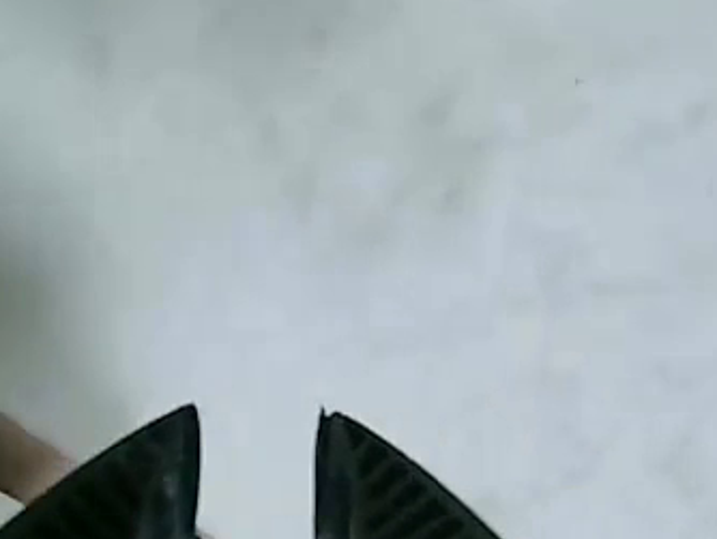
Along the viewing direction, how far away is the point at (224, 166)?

0.189 m

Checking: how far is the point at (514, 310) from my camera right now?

0.194 m

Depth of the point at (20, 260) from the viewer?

0.197 m

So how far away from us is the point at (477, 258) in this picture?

0.191 m

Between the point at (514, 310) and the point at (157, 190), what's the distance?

0.074 m

